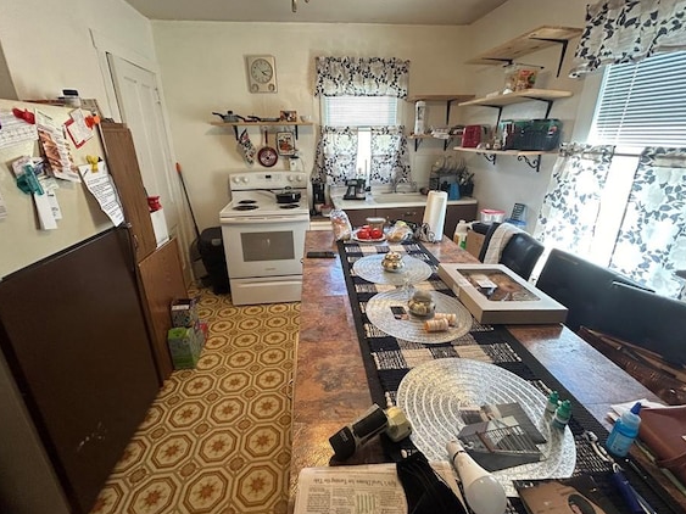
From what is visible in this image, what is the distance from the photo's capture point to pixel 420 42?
308 centimetres

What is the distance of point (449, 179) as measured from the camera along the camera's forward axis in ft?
10.7

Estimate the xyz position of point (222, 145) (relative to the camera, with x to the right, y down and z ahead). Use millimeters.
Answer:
(-1218, -1126, 3144)

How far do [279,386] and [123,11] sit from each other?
9.75 feet

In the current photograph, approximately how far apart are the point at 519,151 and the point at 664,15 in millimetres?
904

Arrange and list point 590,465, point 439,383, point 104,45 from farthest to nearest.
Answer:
point 104,45 → point 439,383 → point 590,465

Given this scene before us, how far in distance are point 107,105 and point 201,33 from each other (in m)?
1.28

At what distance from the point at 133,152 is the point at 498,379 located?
1998 millimetres

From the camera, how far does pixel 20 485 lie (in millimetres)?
1172

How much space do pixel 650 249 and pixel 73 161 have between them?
2.63 metres

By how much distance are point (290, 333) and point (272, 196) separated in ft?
4.70

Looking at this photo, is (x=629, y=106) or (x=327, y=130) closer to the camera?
(x=629, y=106)

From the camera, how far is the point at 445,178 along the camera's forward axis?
3.27m

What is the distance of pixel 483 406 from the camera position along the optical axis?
2.47ft

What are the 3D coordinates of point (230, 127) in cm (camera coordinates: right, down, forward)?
(-111, -129, 309)

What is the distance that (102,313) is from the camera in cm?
142

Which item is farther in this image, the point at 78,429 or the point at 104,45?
the point at 104,45

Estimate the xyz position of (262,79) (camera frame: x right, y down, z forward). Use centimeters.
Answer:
(-78, -171, 300)

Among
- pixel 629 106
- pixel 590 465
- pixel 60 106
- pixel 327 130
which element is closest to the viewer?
pixel 590 465

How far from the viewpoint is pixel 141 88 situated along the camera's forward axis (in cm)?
254

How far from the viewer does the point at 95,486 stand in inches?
53.0

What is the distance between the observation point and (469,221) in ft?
10.4

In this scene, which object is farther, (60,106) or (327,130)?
(327,130)
